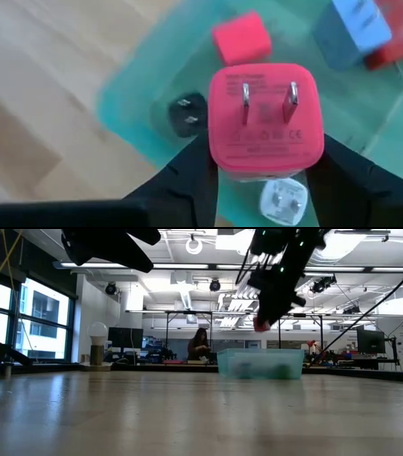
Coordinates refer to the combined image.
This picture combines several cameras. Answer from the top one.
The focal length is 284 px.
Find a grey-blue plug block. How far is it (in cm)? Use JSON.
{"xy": [351, 14], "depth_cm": 20.1}
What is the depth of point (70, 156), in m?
0.23
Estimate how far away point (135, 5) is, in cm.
26.3
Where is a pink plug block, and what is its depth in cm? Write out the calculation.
Location: (264, 119)
Edges: (209, 119), (321, 119)
Span in the image = 321 − 209 = 112 px
Physical span ≈ 3.4 cm
Depth = focal length × physical span / span in the image = 284 × 3.4 / 112 = 8.6 cm
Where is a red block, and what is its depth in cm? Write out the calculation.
Location: (242, 38)
Edges: (219, 52), (267, 31)
Span in the image = √((267 − 219)² + (52 − 31)²) = 52 px
Physical span ≈ 4.1 cm
Depth = focal length × physical span / span in the image = 284 × 4.1 / 52 = 22.4 cm
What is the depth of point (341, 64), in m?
0.24
